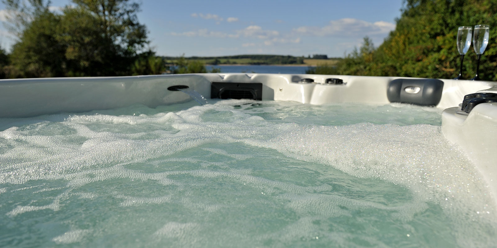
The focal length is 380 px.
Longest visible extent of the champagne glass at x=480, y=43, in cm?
22
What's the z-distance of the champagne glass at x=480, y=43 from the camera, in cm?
149
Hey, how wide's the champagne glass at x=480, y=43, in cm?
6
